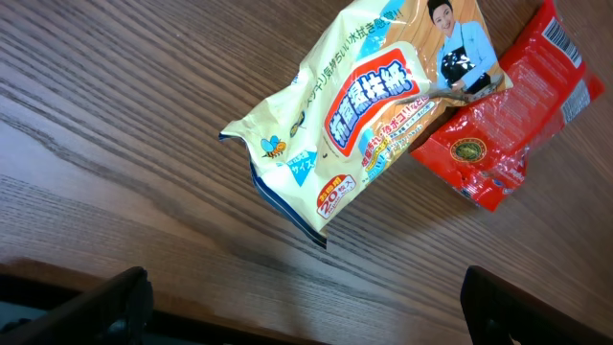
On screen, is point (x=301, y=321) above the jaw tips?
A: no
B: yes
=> A
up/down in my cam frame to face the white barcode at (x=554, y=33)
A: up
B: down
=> A
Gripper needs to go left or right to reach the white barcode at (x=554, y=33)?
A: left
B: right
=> B
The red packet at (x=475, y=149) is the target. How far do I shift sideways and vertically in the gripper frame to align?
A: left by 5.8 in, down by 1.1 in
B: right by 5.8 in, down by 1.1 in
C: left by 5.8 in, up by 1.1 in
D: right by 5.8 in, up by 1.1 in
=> B
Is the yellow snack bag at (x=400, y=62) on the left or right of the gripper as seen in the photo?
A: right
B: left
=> A
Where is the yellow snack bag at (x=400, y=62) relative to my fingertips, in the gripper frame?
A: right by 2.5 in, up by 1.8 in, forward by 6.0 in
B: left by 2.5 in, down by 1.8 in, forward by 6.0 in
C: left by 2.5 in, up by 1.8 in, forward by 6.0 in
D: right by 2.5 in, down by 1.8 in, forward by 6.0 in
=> A
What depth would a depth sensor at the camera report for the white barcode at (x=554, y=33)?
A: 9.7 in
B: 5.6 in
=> A
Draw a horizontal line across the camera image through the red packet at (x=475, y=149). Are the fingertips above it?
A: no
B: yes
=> A
